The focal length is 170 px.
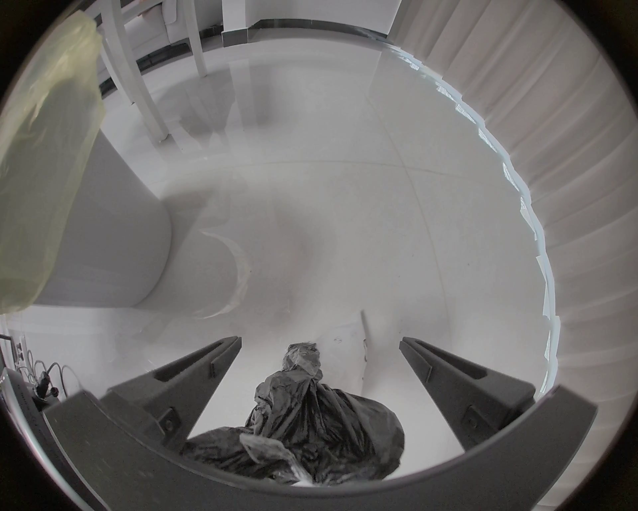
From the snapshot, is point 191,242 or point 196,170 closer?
point 191,242

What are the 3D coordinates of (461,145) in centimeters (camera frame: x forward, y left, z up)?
(38.7, -45.5, 35.5)

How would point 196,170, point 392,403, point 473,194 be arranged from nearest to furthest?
point 392,403 < point 196,170 < point 473,194

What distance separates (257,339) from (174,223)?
0.211m

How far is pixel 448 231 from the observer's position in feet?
0.907

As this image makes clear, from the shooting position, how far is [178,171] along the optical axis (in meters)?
0.234

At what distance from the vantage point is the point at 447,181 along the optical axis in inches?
12.42

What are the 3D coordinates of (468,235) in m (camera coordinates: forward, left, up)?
(0.284, -0.307, 0.045)

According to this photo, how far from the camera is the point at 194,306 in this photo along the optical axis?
189mm

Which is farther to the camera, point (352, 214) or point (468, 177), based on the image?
point (468, 177)

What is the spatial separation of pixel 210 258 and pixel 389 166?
1.129 ft

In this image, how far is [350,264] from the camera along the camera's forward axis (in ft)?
0.762

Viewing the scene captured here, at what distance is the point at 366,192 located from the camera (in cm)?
26.8

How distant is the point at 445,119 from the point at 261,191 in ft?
2.285

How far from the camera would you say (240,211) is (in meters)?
0.231

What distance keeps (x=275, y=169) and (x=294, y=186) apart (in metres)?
0.048

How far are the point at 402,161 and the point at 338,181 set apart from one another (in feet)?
0.533

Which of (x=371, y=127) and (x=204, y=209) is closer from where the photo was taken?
(x=204, y=209)

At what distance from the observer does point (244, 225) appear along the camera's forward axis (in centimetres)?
22.6

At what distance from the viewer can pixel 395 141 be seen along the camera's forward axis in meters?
0.321

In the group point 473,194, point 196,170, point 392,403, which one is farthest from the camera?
point 473,194

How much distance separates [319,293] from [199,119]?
0.455 meters

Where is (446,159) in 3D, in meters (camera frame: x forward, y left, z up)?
(0.341, -0.326, 0.249)
